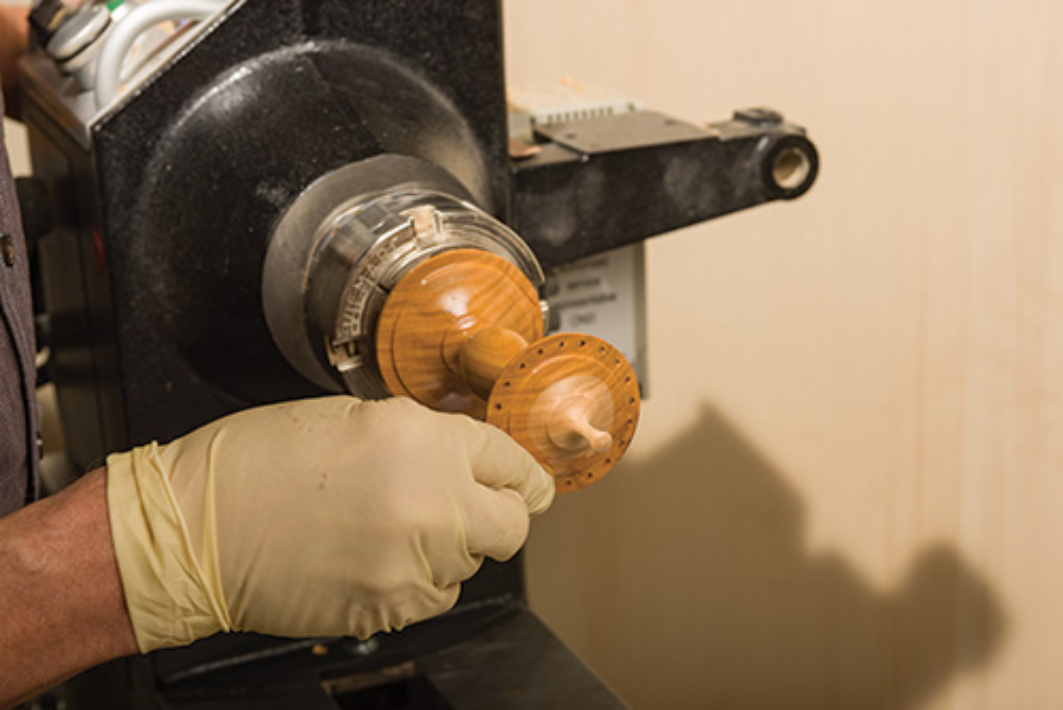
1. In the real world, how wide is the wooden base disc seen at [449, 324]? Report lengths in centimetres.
Just about 7.2 centimetres.
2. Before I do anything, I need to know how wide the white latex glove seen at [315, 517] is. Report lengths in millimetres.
About 93 millimetres, judging by the image.
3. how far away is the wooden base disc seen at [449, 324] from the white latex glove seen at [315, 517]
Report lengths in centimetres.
Roughly 9.8 centimetres.
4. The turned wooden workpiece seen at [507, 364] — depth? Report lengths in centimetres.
The camera is 81.1 centimetres from the turned wooden workpiece seen at [507, 364].
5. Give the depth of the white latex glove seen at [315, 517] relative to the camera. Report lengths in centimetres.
Somewhere near 82.4 centimetres.
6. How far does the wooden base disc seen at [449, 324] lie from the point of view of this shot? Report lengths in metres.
0.851 metres.
